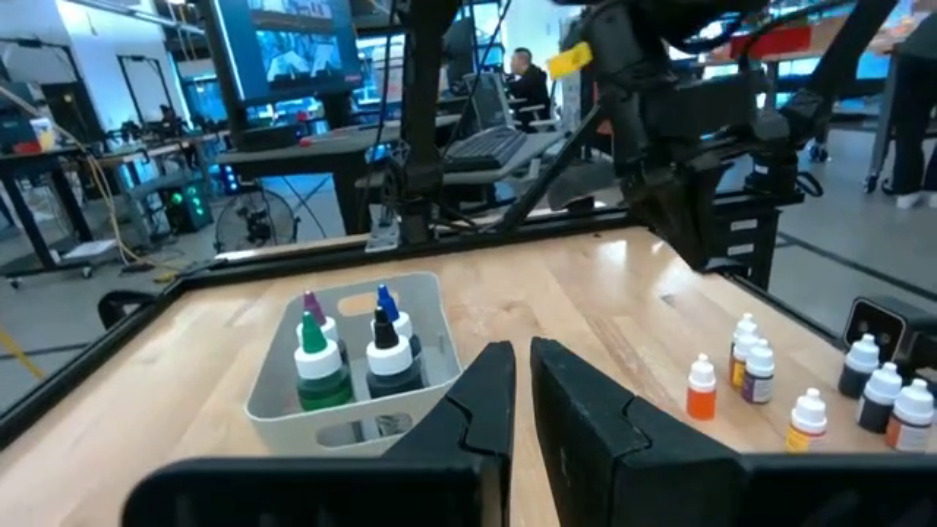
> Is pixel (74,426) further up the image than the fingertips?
No.
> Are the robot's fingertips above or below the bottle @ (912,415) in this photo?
Above.
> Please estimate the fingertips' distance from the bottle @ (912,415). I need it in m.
0.319 m.
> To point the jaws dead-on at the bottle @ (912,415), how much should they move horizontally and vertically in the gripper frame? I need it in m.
Right by 0.257 m, then down by 0.125 m.
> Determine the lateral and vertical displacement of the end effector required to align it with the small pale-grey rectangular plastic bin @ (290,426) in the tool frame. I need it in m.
Left by 0.116 m, then down by 0.125 m.
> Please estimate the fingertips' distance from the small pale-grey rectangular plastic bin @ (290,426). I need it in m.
0.214 m.
